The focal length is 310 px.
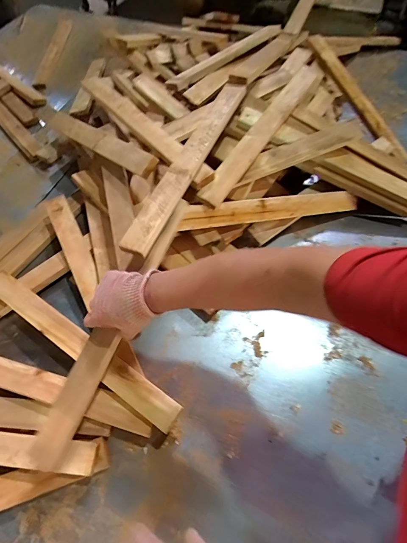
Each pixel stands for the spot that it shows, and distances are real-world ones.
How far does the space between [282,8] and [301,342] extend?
1638 millimetres

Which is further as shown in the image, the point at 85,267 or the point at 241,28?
the point at 241,28

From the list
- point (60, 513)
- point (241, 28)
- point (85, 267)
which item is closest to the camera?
point (60, 513)

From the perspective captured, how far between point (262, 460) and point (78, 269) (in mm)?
533

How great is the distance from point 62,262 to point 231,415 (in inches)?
19.75

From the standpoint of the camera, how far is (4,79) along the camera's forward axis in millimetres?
1200

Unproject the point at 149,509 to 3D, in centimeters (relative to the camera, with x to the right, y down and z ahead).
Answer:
(-8.9, 39.4, 51.4)

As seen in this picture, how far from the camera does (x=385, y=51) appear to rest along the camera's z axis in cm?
153.2

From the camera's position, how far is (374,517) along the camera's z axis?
50.9cm

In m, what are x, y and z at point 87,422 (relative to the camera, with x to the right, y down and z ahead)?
(-0.211, 0.274, 0.562)

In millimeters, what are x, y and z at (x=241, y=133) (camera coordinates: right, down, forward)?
(99, -357, 805)

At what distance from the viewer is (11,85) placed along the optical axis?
1187 millimetres

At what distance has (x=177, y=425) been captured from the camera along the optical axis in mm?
578

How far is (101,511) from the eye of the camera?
0.512 m

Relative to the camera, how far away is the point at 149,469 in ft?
1.787

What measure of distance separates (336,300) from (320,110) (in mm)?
821

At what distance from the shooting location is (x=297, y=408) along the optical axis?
0.589 metres

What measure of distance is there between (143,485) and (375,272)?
51.1cm

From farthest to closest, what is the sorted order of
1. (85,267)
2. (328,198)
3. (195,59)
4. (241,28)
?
(241,28)
(195,59)
(328,198)
(85,267)

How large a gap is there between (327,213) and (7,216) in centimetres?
86.9

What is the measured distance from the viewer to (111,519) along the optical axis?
1.652 feet

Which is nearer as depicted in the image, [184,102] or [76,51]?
[184,102]

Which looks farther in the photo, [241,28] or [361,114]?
[241,28]
